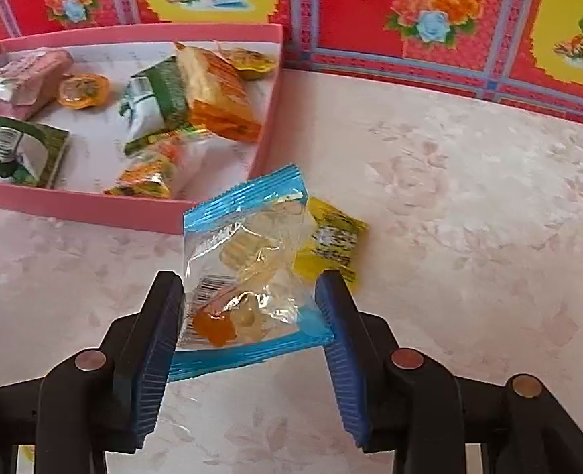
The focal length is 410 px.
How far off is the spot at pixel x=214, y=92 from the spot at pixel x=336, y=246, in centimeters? Looks like 10.8cm.
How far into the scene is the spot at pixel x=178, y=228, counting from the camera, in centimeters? I'd estimate 20.1cm.
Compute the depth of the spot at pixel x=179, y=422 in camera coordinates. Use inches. It's roughly 6.1in from the lens.
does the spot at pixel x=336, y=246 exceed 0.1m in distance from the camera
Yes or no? Yes.
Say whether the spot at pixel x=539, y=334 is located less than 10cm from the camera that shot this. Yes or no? No.
